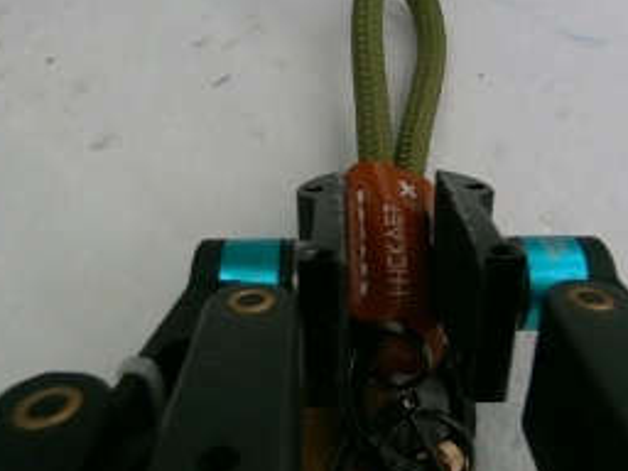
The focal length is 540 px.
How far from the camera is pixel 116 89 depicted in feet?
0.44

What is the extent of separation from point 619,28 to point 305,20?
0.09m

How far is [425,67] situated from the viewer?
5.10 inches

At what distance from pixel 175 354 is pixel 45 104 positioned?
91 millimetres

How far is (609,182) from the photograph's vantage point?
11.9 cm

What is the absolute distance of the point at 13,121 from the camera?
12.8 cm

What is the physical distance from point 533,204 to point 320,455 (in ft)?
0.24

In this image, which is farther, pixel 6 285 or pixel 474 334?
pixel 6 285

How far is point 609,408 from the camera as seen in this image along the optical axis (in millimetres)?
48

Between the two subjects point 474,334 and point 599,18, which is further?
point 599,18

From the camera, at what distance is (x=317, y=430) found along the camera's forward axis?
0.254 ft

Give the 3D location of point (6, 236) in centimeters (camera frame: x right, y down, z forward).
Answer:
(-6.3, 0.0, 11.3)

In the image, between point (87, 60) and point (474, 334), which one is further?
point (87, 60)

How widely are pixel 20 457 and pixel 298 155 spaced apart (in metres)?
0.09

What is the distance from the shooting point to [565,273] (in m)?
0.07

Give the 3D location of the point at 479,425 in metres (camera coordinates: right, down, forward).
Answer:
(0.029, 0.034, 0.091)

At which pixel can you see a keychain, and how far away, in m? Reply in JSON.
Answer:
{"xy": [386, 244], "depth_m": 0.085}

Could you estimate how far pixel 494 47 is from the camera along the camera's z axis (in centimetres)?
14.0
